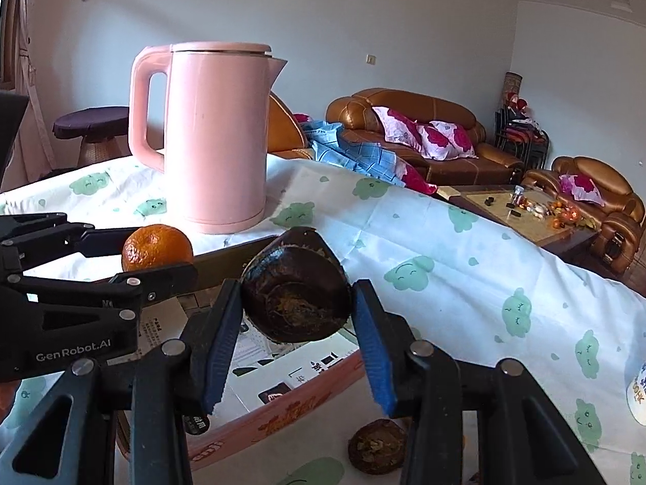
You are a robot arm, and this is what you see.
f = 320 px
1. To push the mandarin seen at 156,247 toward the dark brown wrinkled fruit seen at 295,301, should I put my hand on the left or right side of the mandarin seen at 156,247, as seen from the camera?
(A) left
(B) right
A
2. Suppose a straight sweep across the picture passes the mandarin seen at 156,247 and then the dark brown wrinkled fruit seen at 295,301. Does it end on the left or right side?
(A) left
(B) right
B
3. Considering only the dark brown wrinkled fruit seen at 295,301 and the mandarin seen at 156,247, is the mandarin seen at 156,247 in the foreground or the background?
(A) the foreground
(B) the background
B
